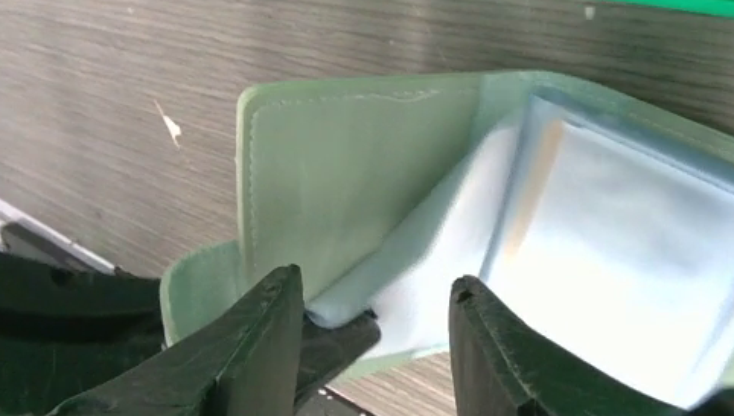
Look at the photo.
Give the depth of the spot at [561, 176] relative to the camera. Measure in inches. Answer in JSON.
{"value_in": 6.9}
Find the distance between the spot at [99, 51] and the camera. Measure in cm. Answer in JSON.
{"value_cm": 31.6}
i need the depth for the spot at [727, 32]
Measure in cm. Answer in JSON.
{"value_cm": 14.6}
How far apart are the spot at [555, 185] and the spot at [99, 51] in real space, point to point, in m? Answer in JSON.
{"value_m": 0.235}
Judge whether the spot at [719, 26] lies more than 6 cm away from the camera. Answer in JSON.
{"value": true}
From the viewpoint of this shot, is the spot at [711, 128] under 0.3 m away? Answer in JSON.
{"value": true}
